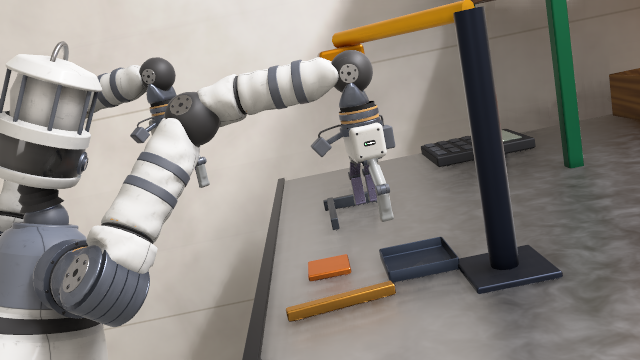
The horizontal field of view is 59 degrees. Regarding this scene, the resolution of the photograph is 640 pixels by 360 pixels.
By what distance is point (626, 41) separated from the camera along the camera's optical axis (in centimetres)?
234.1

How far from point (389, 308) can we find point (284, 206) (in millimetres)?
851

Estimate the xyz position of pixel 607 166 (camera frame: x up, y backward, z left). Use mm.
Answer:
(35, -1465, -738)

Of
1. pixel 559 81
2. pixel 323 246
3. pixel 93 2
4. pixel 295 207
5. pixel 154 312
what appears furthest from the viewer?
pixel 154 312

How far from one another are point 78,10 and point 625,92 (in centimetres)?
205.6

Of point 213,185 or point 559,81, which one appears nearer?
point 559,81

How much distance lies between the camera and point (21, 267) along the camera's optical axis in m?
0.890

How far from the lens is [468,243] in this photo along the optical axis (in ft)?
3.737

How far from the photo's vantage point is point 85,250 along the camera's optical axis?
2.682 ft

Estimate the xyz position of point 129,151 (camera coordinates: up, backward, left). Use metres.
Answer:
(0.118, -2.369, 0.790)

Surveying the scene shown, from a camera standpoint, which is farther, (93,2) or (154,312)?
(154,312)

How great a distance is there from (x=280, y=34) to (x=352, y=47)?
1235 millimetres

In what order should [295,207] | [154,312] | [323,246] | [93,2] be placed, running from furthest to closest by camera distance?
[154,312], [93,2], [295,207], [323,246]

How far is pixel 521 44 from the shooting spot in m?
2.331

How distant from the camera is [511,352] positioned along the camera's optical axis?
0.738 meters

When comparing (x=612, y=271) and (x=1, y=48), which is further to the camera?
(x=1, y=48)

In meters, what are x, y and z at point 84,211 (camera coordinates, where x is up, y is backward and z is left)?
(-0.133, -2.414, 0.996)

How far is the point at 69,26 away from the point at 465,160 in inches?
63.58

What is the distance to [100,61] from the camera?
229.2 cm

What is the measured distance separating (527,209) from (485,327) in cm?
52.8

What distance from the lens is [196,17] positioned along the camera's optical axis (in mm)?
2269

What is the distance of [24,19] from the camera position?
2.250 m

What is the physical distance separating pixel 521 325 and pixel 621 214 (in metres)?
0.473
